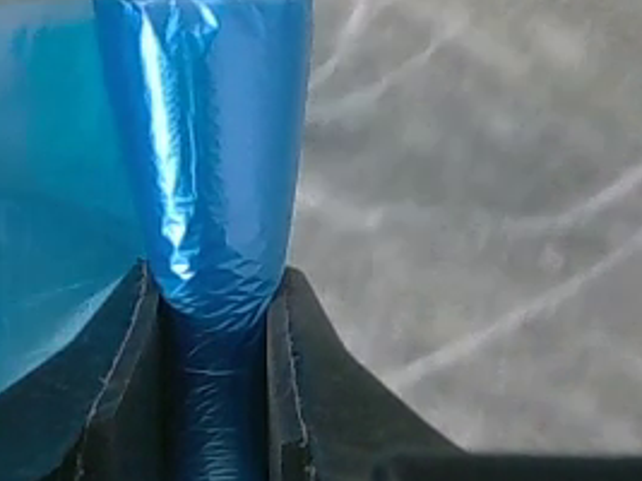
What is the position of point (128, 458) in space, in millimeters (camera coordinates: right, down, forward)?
(-17, 20, 86)

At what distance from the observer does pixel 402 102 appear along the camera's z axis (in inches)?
13.67

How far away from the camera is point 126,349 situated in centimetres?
10.4

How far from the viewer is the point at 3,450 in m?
0.075

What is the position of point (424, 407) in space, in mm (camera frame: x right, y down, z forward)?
(39, 63, 373)

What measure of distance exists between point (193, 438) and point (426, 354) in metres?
0.246

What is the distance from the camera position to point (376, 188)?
1.173 feet

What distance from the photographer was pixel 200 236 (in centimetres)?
12.1

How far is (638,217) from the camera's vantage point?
0.334 metres

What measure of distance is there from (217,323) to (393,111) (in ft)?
0.771

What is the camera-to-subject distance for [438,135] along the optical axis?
347 millimetres

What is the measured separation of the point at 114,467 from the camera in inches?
3.27

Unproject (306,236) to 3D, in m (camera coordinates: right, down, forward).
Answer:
(-0.006, -0.002, 0.371)

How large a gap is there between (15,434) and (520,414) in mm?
304

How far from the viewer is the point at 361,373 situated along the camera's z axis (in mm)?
99

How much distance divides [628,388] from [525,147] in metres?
0.093
